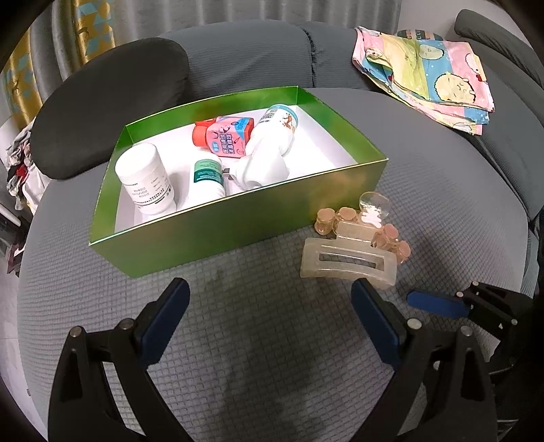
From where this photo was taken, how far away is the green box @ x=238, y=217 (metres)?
0.156
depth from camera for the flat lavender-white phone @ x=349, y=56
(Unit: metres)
no flat lavender-white phone visible
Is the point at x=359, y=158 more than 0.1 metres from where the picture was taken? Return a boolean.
true
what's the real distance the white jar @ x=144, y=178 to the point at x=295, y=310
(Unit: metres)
0.170
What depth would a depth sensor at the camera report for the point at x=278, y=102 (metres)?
0.285
